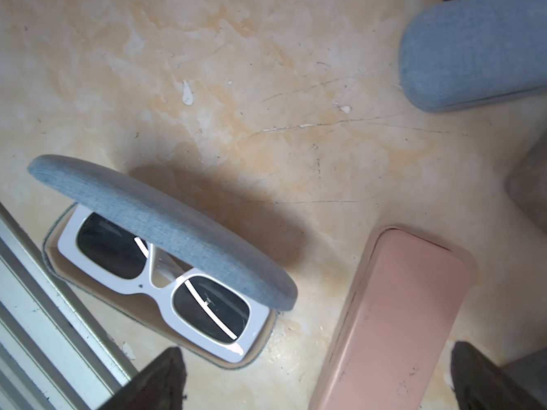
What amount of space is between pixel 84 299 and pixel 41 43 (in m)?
0.181

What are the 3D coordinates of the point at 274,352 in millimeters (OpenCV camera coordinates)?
(3, 109, 217)

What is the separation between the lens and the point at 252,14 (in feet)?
0.715

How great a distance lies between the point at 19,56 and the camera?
23.8cm

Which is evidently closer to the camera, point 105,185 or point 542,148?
point 105,185

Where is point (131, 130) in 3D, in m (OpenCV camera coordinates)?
(-0.105, -0.052, 0.229)

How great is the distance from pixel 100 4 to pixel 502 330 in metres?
0.393

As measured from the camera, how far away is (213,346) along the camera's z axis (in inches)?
7.26

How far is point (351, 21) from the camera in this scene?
0.209 metres

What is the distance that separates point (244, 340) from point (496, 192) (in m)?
0.216

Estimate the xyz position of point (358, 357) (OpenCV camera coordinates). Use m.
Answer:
(0.059, 0.098, 0.180)

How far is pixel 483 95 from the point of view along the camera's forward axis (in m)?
0.170

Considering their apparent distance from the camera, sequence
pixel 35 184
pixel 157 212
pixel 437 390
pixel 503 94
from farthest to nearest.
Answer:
pixel 35 184
pixel 437 390
pixel 503 94
pixel 157 212

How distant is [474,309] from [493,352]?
0.038 m

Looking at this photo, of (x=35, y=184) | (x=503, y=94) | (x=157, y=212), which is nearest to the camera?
(x=157, y=212)

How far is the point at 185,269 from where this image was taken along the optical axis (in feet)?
0.646

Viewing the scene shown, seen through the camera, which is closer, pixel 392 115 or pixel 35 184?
pixel 392 115

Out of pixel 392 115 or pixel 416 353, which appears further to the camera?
pixel 392 115

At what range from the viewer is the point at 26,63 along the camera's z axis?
0.237 m

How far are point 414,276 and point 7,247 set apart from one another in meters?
0.297

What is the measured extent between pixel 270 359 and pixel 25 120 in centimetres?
25.1

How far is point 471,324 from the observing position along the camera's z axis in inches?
7.87

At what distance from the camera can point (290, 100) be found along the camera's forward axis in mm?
215
